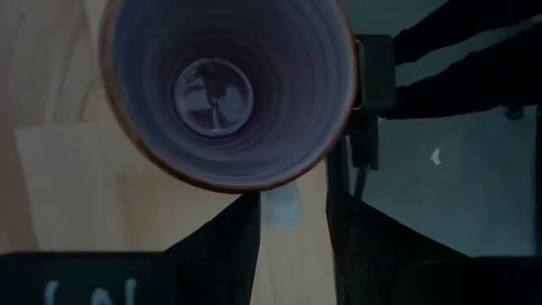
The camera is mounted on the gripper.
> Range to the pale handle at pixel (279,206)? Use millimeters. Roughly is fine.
210 millimeters
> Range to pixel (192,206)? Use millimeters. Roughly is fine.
189 millimeters
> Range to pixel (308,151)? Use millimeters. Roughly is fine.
105 millimeters
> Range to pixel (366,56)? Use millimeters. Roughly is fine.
164 millimeters
